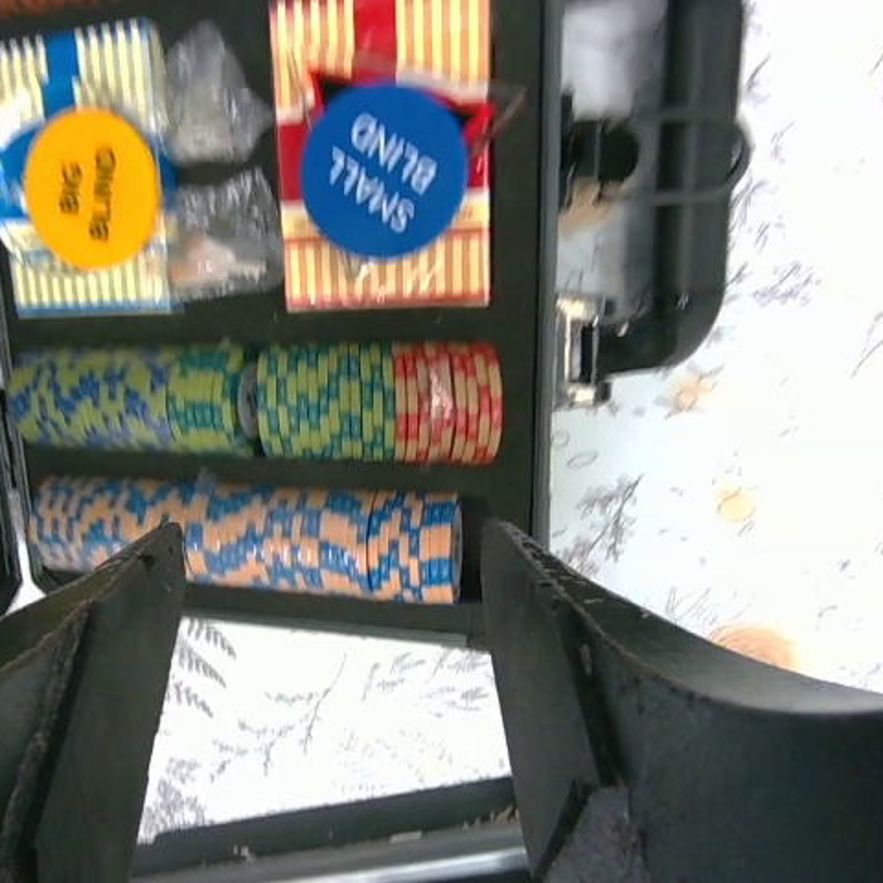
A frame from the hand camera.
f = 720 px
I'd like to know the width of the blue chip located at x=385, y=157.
4.8 centimetres
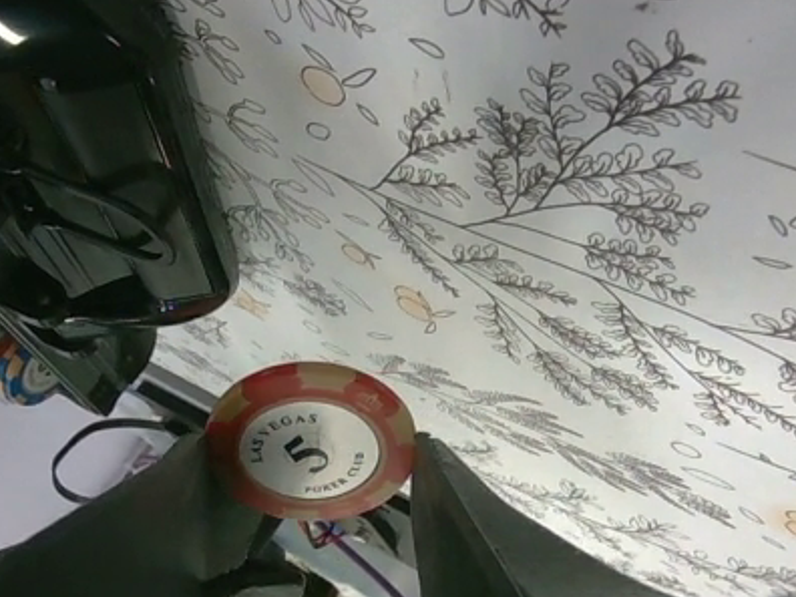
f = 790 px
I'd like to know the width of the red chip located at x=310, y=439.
3.8 centimetres
